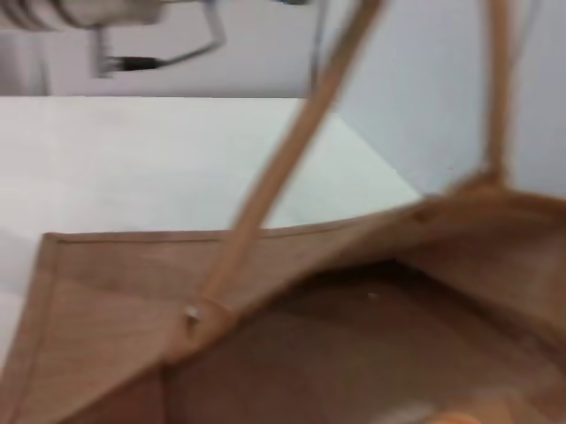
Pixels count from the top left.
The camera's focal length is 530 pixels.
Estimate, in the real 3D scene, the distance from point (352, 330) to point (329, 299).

approximately 0.039 m

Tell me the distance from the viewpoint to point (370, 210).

approximately 0.602 m

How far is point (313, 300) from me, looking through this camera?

approximately 0.443 m

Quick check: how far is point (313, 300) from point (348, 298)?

approximately 0.030 m

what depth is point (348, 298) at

approximately 0.451 m

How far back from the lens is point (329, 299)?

approximately 0.446 m

